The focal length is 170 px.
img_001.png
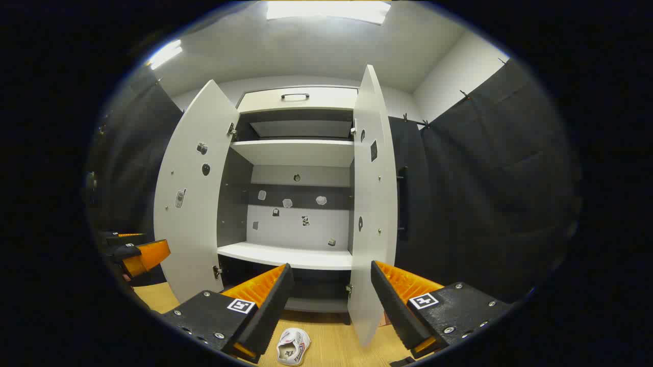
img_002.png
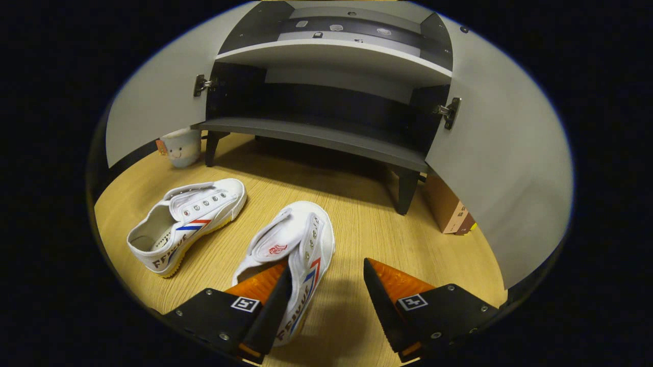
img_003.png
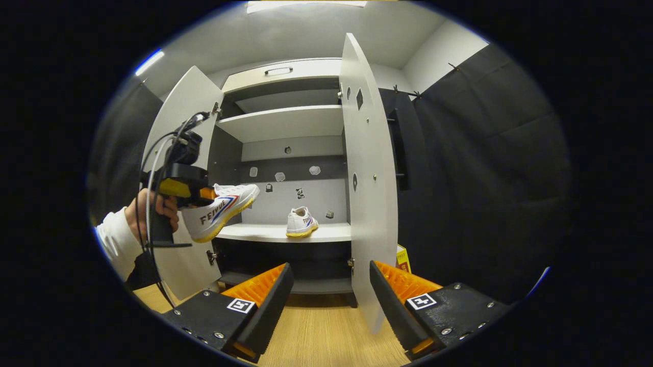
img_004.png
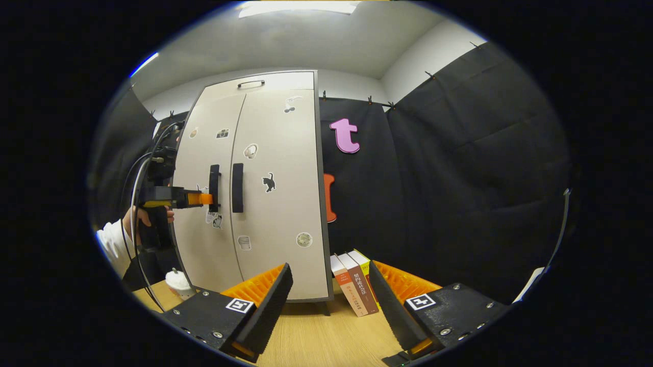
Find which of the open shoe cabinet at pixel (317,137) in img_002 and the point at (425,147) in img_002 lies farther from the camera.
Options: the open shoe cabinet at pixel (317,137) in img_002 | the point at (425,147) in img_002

the point at (425,147) in img_002

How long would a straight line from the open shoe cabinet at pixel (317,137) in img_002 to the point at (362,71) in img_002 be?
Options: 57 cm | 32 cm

32 cm

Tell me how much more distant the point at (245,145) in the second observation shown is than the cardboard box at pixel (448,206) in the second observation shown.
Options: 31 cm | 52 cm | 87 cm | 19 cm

19 cm

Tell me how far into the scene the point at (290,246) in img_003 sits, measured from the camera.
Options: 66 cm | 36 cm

66 cm

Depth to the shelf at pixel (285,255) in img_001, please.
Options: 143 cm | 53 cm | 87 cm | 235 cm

53 cm

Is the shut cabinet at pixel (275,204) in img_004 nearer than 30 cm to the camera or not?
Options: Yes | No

No

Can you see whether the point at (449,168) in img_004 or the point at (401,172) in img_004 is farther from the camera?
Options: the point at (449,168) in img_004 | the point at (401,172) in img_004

the point at (401,172) in img_004

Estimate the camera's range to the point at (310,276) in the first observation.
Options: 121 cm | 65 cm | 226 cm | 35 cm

65 cm

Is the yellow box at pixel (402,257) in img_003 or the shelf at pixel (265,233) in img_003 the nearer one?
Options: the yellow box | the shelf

the yellow box

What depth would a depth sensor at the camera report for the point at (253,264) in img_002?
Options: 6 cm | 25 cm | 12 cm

12 cm

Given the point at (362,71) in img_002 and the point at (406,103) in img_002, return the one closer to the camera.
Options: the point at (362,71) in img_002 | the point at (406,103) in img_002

the point at (362,71) in img_002

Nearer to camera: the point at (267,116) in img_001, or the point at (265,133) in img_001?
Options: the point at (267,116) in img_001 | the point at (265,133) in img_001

the point at (267,116) in img_001

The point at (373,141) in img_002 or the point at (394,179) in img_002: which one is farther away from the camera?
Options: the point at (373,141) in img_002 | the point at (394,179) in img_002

the point at (394,179) in img_002

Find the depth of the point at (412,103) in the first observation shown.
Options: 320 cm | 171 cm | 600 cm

171 cm

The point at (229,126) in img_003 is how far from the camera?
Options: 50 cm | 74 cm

50 cm

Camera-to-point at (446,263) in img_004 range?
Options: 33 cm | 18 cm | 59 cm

59 cm

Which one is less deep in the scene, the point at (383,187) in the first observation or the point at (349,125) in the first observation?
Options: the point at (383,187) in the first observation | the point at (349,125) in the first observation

the point at (383,187) in the first observation

